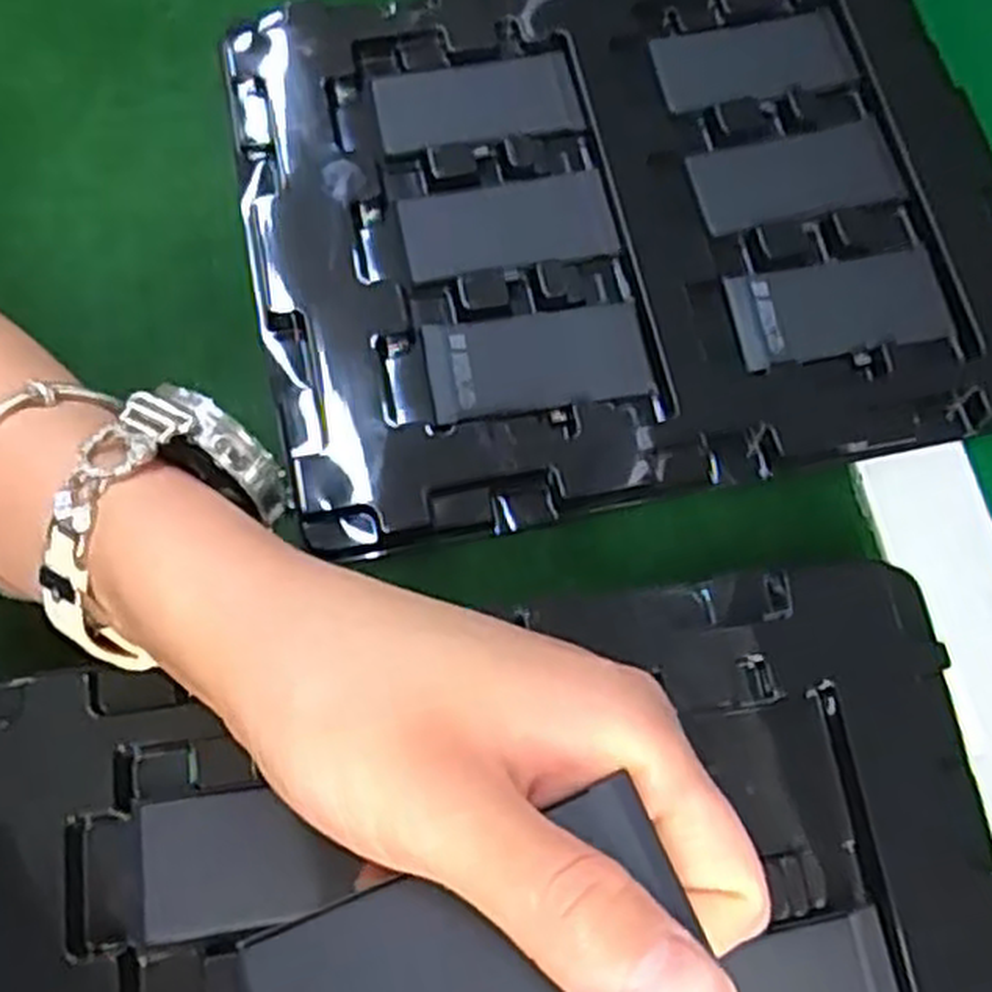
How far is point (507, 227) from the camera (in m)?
0.354
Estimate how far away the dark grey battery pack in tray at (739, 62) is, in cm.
38.0
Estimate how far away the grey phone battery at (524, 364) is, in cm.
34.1
